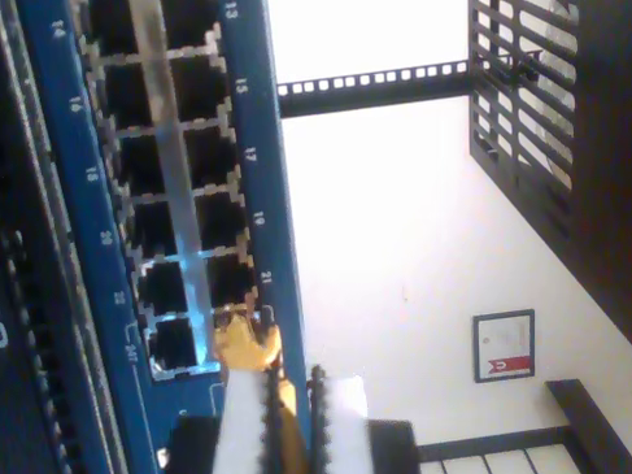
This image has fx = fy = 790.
Which of pixel (548, 269) and pixel (325, 103) is the camera farther from?
(1) pixel (548, 269) (2) pixel (325, 103)
1
Quick one: depth of pixel (552, 286)?
(1) 1.05 m (2) 4.87 m (3) 2.26 m
2
Between pixel (126, 170) and pixel (544, 379), which is further from where the shot was taken?
(1) pixel (544, 379) (2) pixel (126, 170)
1
Say the depth of pixel (423, 385).
(1) 9.44 m (2) 5.19 m
2
Tell me the distance from the camera to pixel (510, 351).
(1) 8.54 m (2) 5.20 m
2
How far from pixel (548, 269) is pixel (423, 385)?
(1) 0.54 m (2) 2.29 m (3) 1.11 m
3
